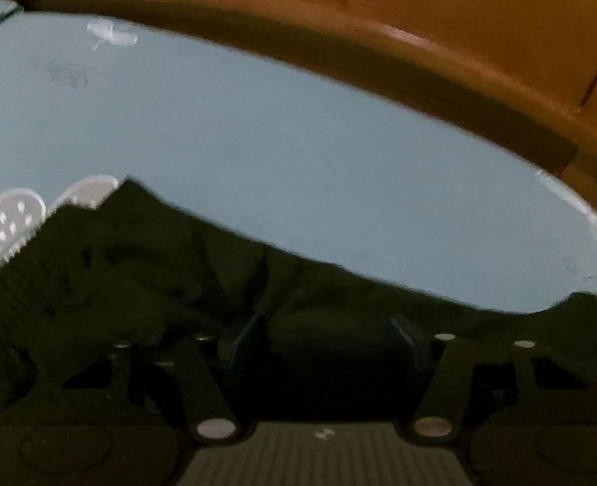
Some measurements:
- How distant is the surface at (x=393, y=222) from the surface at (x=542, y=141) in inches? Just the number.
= 7.8
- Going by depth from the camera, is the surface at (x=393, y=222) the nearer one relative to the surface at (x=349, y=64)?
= yes
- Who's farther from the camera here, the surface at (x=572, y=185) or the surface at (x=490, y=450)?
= surface at (x=572, y=185)
